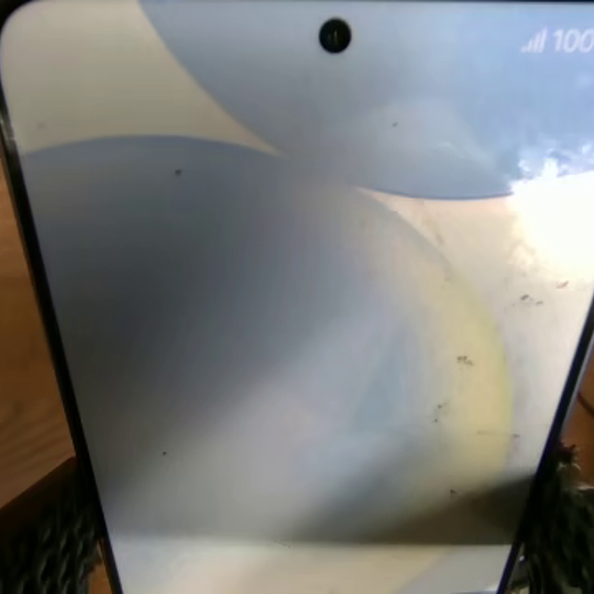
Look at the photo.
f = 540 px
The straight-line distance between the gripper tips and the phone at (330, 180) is 0.057 m.
